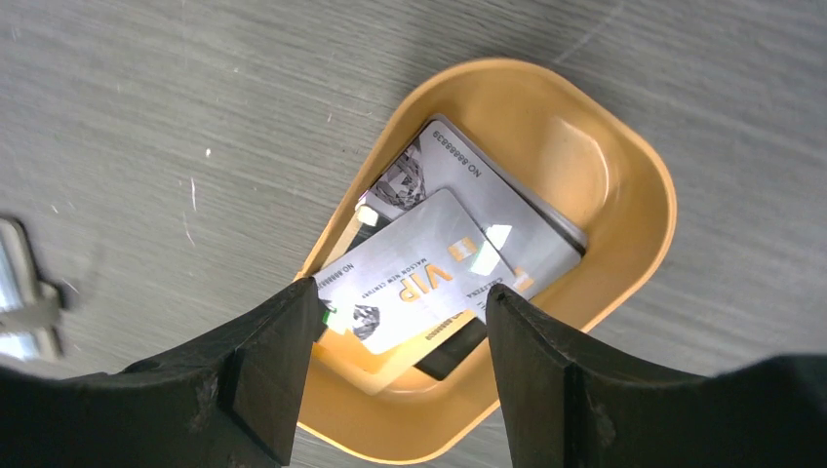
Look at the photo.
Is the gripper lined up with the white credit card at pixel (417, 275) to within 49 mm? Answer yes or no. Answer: yes
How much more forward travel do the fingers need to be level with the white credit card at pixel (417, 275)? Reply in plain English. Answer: The along-axis distance from the fingertips to the white credit card at pixel (417, 275) works out to 28 mm.
